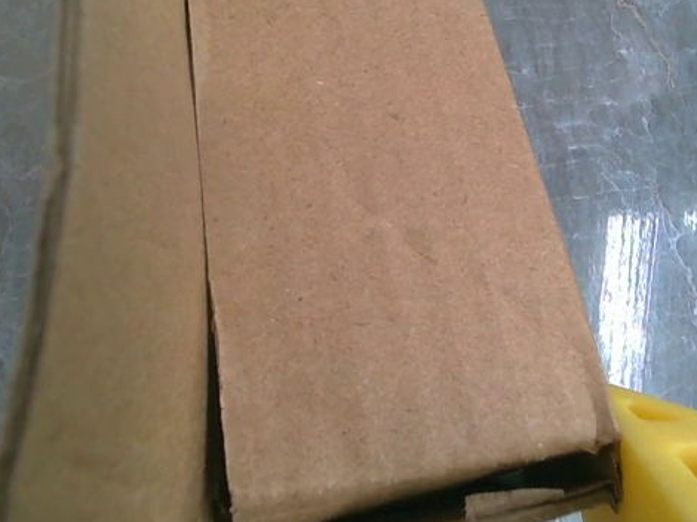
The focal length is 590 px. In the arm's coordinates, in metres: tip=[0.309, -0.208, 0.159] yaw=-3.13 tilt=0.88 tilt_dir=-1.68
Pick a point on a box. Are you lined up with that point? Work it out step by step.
Box: at (350, 209)
Where the gripper would land, going straight down: (409, 411)
Gap right in the image ≈ -0.011 m
Gap up in the image ≈ 0.024 m
Image right, in the arm's axes = (cos(yaw), sin(yaw)) = (cos(-3.13), sin(-3.13)) = (-1.000, -0.012)
Image up, in the arm's axes = (-sin(yaw), cos(yaw)) = (0.012, -1.000)
Move = gap right × image right + gap up × image up = -0.011 × (-1.000, -0.012) + 0.024 × (0.012, -1.000) = (0.011, -0.024) m
New position = tip + move = (0.309, -0.208) + (0.011, -0.024) = (0.320, -0.232) m
Distance to move = √(0.011² + (-0.024)²) = 0.026 m
Lined up (within 0.02 m)? 0.026 ≥ 0.02, so no
